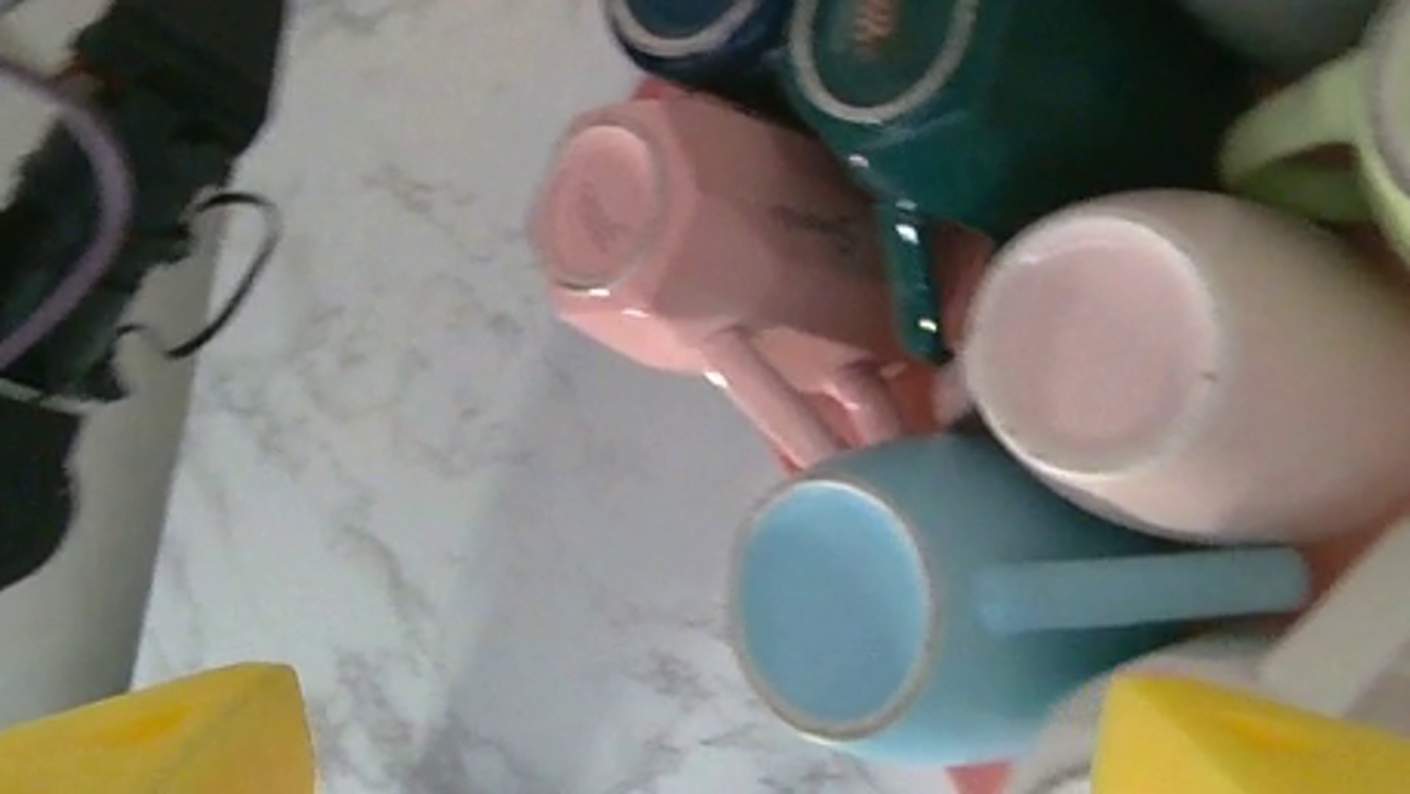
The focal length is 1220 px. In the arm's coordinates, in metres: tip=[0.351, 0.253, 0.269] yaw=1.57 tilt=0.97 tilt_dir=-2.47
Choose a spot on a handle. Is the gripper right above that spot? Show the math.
Handle: at (1177, 583)
Spot straight below the gripper: (1363, 653)
Gap right in the image ~ -0.036 m
Gap up in the image ~ 0.013 m
Image right, in the arm's axes = (cos(yaw), sin(yaw)) = (cos(1.57), sin(1.57)) = (0.001, 1.000)
Image up, in the arm's axes = (-sin(yaw), cos(yaw)) = (-1.000, 0.001)
Move = gap right * image right + gap up * image up = -0.036 * (0.001, 1.000) + 0.013 * (-1.000, 0.001) = (-0.013, -0.036) m
New position = tip + move = (0.351, 0.253) + (-0.013, -0.036) = (0.338, 0.217) m
Length of the move = sqrt((-0.013)**2 + (-0.036)**2) = 0.038 m
Lined up (within 0.02 m)? 0.038 >= 0.02, so no
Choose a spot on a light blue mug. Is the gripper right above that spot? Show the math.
Light blue mug: at (925, 598)
Spot straight below the gripper: (1363, 653)
Gap right in the image ~ -0.071 m
Gap up in the image ~ 0.010 m
Image right, in the arm's axes = (cos(yaw), sin(yaw)) = (cos(1.57), sin(1.57)) = (0.001, 1.000)
Image up, in the arm's axes = (-sin(yaw), cos(yaw)) = (-1.000, 0.001)
Move = gap right * image right + gap up * image up = -0.071 * (0.001, 1.000) + 0.010 * (-1.000, 0.001) = (-0.010, -0.071) m
New position = tip + move = (0.351, 0.253) + (-0.010, -0.071) = (0.341, 0.182) m
Length of the move = sqrt((-0.010)**2 + (-0.071)**2) = 0.072 m
Lined up (within 0.02 m)? 0.072 >= 0.02, so no
